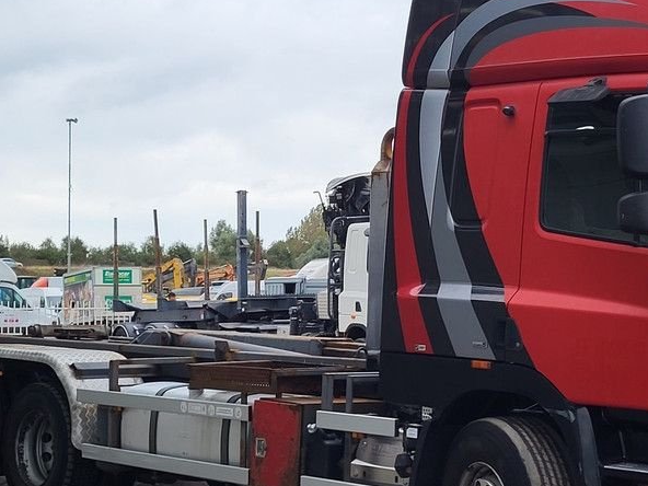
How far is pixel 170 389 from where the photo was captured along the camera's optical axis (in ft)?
29.7

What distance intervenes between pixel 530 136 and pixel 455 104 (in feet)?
1.96

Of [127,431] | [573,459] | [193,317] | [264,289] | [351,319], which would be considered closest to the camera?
[573,459]

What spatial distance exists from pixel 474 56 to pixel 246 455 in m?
2.80

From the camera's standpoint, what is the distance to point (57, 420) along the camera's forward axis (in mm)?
9799

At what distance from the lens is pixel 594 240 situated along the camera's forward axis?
6267 mm

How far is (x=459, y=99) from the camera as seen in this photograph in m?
7.11

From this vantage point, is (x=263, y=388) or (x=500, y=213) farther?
(x=263, y=388)

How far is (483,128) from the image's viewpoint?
6.93 metres

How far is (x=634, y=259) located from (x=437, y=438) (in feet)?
5.13

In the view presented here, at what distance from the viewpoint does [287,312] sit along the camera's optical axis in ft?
78.8

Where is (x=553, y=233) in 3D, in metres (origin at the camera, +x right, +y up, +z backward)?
(1.14, 0.05, -6.46)

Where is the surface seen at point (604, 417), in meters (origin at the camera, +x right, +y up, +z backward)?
(1.35, -0.84, -6.26)

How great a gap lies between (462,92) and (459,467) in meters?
2.01

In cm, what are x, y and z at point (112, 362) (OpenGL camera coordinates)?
(-149, -84, -939)

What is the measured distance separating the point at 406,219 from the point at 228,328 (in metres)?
6.96

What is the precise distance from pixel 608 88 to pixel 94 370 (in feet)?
16.0

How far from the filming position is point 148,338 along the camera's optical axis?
1074cm

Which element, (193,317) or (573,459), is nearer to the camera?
(573,459)

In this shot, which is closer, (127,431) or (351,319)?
(127,431)

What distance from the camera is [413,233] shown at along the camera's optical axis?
721 cm

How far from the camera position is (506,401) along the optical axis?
686 cm

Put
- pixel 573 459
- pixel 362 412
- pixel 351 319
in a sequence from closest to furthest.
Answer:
pixel 573 459
pixel 362 412
pixel 351 319
